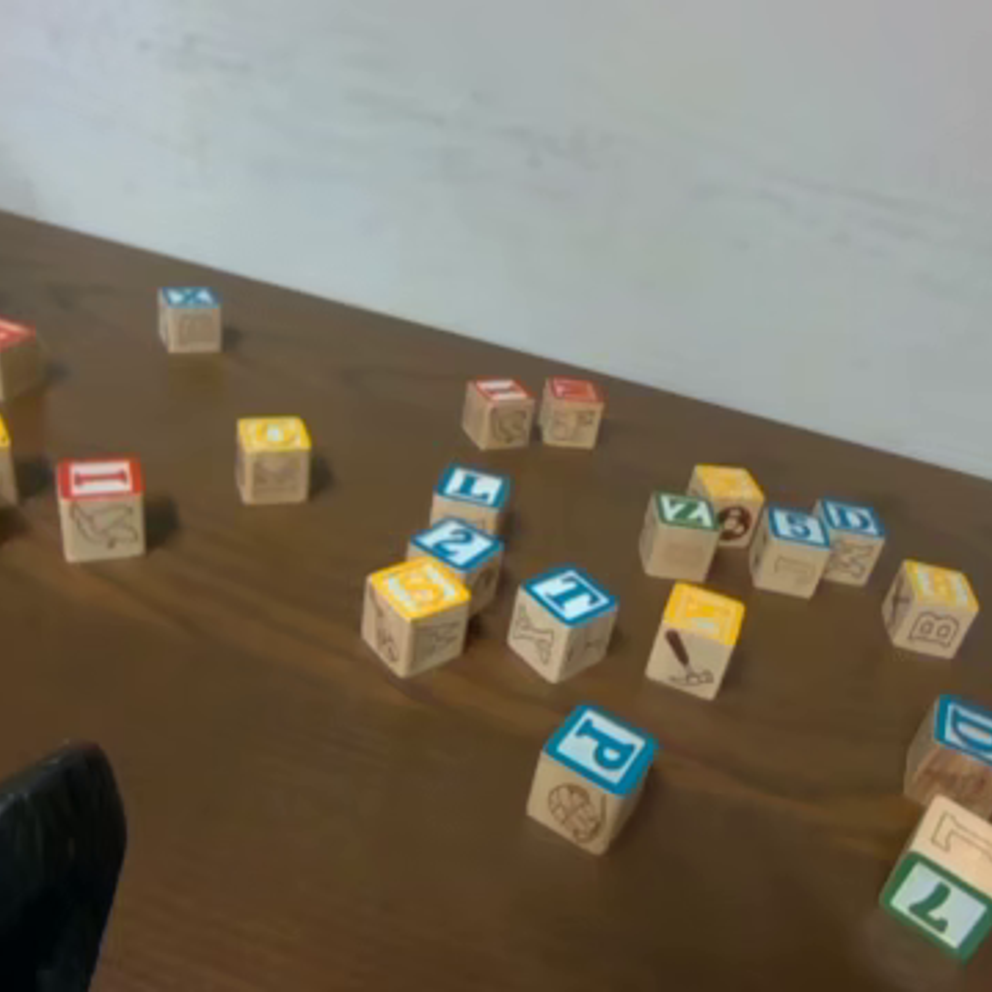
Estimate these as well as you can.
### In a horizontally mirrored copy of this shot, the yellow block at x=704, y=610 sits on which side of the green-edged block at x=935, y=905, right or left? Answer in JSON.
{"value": "right"}

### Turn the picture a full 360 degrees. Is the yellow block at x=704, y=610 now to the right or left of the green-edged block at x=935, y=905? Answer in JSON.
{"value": "left"}

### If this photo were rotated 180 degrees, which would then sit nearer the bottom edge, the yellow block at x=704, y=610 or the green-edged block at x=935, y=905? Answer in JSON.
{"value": "the yellow block"}

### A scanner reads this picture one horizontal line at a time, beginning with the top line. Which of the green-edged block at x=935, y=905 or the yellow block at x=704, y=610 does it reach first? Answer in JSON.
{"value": "the yellow block"}

